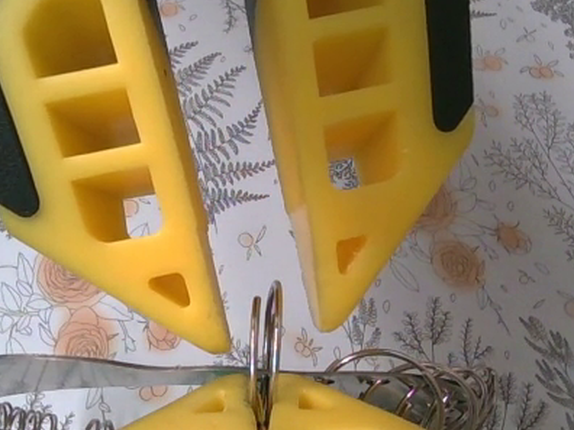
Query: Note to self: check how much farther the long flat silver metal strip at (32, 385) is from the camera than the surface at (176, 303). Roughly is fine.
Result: Around 171mm
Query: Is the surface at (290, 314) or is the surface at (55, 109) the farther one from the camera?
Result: The surface at (290, 314)
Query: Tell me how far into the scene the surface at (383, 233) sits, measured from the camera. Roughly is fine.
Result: Around 88mm
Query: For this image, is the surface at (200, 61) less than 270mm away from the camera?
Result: No
